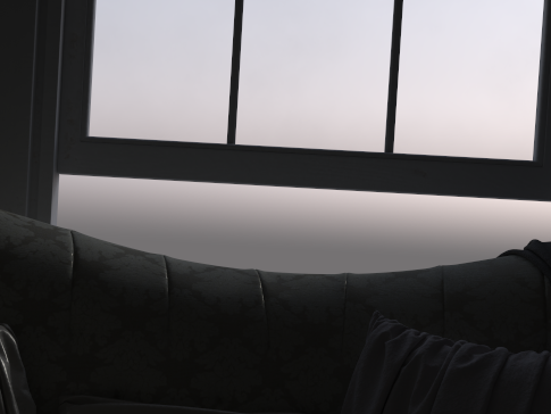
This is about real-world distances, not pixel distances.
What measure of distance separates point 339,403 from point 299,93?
1010 millimetres

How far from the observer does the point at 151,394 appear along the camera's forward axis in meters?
2.03

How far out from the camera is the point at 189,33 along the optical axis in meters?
2.77

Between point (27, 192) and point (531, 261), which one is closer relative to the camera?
point (531, 261)

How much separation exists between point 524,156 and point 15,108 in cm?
137

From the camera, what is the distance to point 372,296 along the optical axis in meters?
2.19

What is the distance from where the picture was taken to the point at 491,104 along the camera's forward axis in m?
2.80

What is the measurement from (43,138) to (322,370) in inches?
41.5

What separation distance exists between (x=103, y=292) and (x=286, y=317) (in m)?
0.39

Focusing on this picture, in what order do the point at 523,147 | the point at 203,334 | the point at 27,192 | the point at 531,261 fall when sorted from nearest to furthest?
1. the point at 203,334
2. the point at 531,261
3. the point at 27,192
4. the point at 523,147

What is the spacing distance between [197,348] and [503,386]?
630mm

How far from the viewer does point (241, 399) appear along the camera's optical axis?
80.7 inches

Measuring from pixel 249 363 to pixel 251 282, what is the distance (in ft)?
0.68

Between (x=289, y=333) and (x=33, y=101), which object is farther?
(x=33, y=101)

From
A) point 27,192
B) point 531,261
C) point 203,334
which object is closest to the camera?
point 203,334

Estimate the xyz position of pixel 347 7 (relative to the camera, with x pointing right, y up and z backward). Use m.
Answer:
(0.19, 0.54, -2.79)

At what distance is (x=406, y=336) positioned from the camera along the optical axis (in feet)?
6.45

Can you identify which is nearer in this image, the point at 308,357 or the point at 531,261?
the point at 308,357

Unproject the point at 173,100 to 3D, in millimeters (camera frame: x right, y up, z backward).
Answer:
(-279, 288, -2758)

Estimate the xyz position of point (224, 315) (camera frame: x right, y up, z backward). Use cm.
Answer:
(-11, -23, -212)

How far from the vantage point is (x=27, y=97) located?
8.62 ft

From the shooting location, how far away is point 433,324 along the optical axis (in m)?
2.13

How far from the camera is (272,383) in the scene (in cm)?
206
